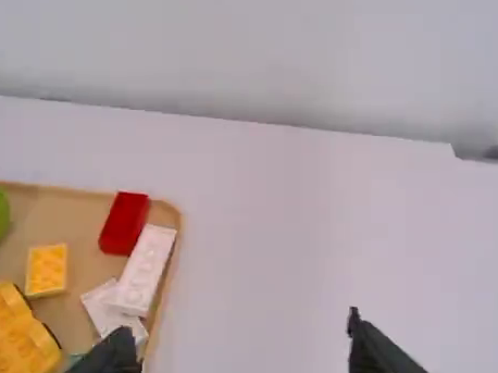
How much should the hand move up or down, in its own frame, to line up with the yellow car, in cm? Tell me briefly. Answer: Shift 17.8 cm down to line up.
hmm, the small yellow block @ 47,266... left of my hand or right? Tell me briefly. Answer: Left, I think.
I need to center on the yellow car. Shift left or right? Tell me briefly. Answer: Left, I think.
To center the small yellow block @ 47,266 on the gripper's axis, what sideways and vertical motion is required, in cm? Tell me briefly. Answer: The gripper should go 17.3 cm left and 15.3 cm down.
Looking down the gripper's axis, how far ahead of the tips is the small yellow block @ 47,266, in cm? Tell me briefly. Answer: 23.9 cm forward.
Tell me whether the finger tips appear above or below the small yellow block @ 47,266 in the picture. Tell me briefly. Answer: The finger tips appear below the small yellow block @ 47,266 in the picture.
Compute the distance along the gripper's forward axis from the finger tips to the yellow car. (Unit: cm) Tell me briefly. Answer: It's 16.5 cm.
